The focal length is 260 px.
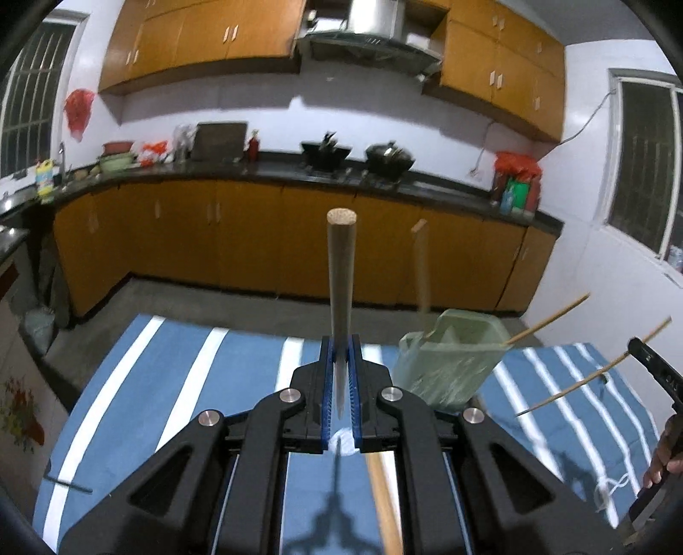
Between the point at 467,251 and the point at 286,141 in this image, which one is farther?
the point at 286,141

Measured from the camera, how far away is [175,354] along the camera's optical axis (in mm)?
344

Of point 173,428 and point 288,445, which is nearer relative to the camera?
point 288,445

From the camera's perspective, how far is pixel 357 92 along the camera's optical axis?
4.973ft

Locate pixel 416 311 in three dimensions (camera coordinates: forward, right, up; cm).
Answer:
(171.9, 51.1, -23.2)

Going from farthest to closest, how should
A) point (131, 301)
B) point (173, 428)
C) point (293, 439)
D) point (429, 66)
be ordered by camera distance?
1. point (131, 301)
2. point (429, 66)
3. point (173, 428)
4. point (293, 439)

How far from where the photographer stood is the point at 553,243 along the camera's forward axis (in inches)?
57.95

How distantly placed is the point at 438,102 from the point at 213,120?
1.671 m

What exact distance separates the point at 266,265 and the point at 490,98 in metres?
1.800

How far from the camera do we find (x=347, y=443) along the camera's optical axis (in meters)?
0.280

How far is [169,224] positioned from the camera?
4.334 ft

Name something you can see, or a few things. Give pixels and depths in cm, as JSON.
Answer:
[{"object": "striped cloth", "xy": [171, 384], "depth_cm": 29.4}]

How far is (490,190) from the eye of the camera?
183.3 cm

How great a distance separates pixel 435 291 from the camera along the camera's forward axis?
5.311 ft

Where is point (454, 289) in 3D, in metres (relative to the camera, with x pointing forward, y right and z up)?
(1.620, 0.751, -0.083)

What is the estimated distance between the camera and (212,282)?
1524mm

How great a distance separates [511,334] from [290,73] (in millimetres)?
2447

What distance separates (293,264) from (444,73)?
151.0cm
